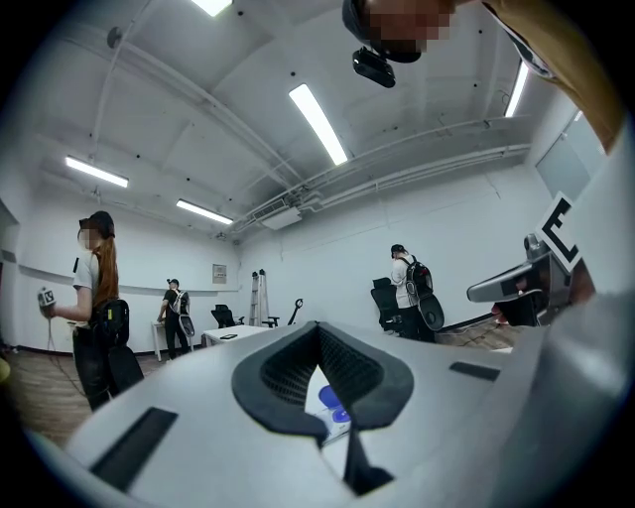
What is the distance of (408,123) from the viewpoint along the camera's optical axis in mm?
2161

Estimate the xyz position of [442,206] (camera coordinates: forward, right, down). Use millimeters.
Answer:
(2362, 2433, -865)

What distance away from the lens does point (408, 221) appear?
2.649 metres

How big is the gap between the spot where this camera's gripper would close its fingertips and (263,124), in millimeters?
2855

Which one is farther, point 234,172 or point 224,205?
point 224,205

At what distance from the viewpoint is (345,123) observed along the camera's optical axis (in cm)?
212.5

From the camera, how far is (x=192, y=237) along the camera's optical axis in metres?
3.397

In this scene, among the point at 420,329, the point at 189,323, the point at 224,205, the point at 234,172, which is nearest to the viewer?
the point at 420,329

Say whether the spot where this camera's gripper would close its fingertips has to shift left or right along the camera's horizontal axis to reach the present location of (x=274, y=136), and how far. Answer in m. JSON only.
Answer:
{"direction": "left", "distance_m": 0.732}

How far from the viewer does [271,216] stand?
3.314 meters

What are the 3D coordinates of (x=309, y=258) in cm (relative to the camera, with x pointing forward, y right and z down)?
(351.3, -18.8, 17.2)

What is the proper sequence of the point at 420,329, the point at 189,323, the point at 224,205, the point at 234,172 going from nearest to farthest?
the point at 420,329, the point at 189,323, the point at 234,172, the point at 224,205

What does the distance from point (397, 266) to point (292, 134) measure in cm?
271.2

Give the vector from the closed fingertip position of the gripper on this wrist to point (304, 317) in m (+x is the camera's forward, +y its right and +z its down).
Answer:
(3.148, -0.303, 1.457)

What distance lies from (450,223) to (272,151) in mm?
3494

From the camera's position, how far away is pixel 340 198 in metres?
2.904

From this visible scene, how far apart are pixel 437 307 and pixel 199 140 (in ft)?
13.919

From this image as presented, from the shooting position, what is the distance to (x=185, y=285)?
9.705 ft

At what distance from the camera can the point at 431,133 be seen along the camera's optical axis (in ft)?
6.781

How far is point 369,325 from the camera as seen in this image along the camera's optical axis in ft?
8.559

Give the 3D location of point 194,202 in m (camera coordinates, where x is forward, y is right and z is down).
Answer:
(2.830, -2.833, -1.123)

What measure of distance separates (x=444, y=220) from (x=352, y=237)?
6.090ft

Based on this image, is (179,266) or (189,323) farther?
(179,266)

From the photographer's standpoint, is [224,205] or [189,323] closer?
[189,323]

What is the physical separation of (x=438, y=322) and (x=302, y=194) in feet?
10.922

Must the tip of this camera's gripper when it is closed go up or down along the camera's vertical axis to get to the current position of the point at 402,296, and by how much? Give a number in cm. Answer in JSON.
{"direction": "down", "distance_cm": 56.7}

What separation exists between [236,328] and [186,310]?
1.387 m
